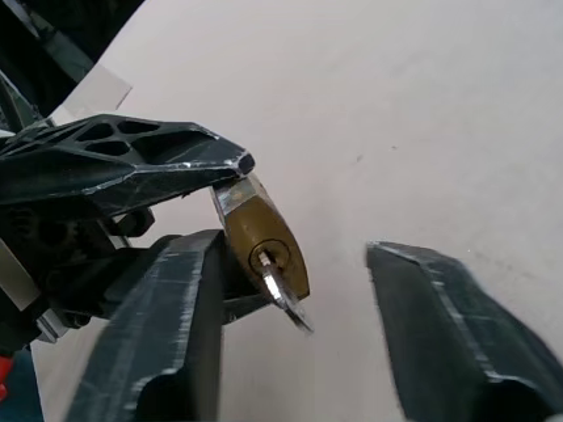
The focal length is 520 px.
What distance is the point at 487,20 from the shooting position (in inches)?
9.52

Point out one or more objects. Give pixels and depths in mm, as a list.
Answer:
- brass padlock (263,240): 101 mm
- key (286,298): 95 mm

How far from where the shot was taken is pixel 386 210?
215mm

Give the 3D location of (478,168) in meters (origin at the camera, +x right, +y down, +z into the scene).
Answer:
(0.075, -0.016, 0.201)

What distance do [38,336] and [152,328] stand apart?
0.267 feet

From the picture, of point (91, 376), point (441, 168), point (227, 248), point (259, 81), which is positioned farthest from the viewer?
point (259, 81)

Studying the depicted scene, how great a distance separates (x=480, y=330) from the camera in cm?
7.0

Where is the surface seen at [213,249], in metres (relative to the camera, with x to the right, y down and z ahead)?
(-0.015, 0.008, 0.112)

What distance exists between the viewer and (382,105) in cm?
25.1

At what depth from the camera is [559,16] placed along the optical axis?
21.9 cm

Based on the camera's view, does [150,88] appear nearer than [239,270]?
No

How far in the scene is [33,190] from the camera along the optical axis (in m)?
0.119

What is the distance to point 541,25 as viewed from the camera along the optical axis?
8.74 inches

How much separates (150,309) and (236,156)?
41mm

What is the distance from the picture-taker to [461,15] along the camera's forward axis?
25.4cm

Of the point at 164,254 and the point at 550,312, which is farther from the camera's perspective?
the point at 550,312

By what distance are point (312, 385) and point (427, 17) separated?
0.623ft

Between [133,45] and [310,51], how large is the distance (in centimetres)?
24.9
